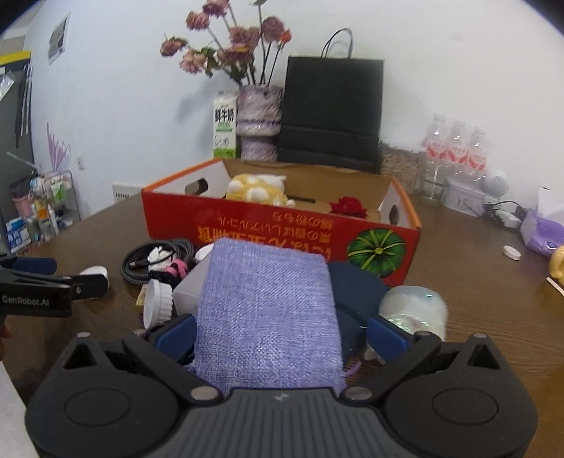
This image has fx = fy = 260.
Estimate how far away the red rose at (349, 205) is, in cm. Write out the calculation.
Real span ≈ 5.8 cm
Opposite edges: (330, 202), (366, 209)
Span in pixels = √((366 − 330)² + (209 − 202)²) = 37 px
Depth = focal length × real span ÷ span in pixels = 260 × 5.8 ÷ 37 = 40.8 cm
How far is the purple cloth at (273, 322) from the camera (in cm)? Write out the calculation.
Real span ≈ 9.5 cm
Opposite edges: (198, 312), (339, 332)
Span in pixels = √((339 − 198)² + (332 − 312)²) = 142 px
Depth = focal length × real span ÷ span in pixels = 260 × 9.5 ÷ 142 = 17.4 cm
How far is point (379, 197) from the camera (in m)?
0.438
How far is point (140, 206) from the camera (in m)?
0.440
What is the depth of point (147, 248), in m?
0.288
